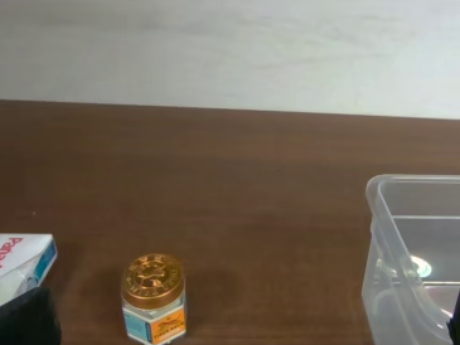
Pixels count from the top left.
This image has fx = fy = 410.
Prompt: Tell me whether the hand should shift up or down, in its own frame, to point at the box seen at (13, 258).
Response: It's down.

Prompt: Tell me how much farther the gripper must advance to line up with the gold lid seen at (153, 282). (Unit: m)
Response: That'd be 0.127 m.

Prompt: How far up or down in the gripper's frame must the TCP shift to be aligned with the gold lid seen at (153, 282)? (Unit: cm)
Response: It's 10.9 cm down in the gripper's frame.

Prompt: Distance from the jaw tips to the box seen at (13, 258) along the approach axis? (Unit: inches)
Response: 6.3 in.

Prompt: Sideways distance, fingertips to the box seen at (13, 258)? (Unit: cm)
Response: 17.8 cm to the left, approximately.

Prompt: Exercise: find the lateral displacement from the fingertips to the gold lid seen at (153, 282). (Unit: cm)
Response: Probably 6.8 cm to the left.

